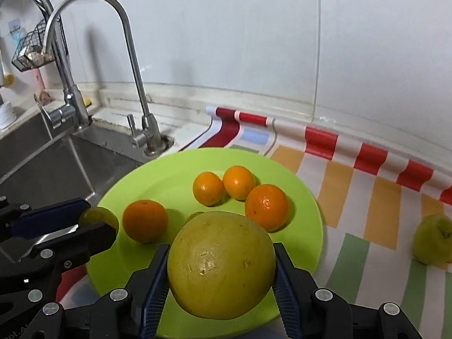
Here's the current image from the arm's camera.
Question: Width across the large yellow-green citrus at <222, 257>, please.
a) 3 cm
b) 4 cm
Answer: b

